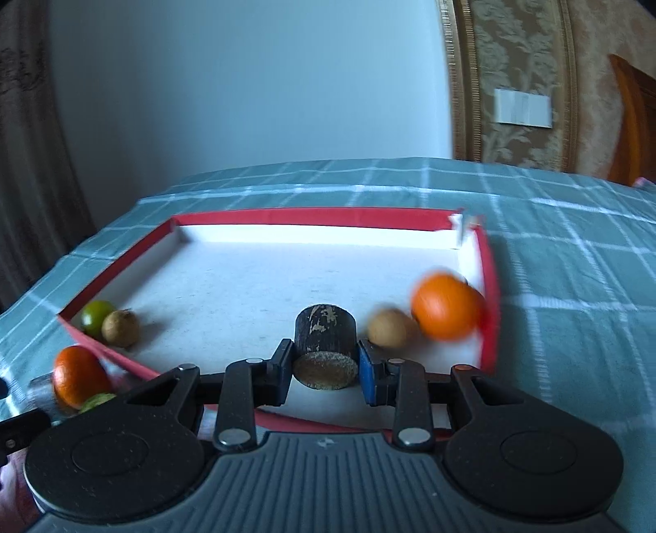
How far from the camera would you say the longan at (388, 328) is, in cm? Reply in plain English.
16.4 cm from the camera.

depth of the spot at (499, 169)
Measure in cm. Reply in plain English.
Close to 44.0 cm.

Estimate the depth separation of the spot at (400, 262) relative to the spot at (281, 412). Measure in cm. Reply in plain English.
Depth difference is 9.6 cm.

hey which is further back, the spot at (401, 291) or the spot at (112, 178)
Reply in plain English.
Probably the spot at (112, 178).

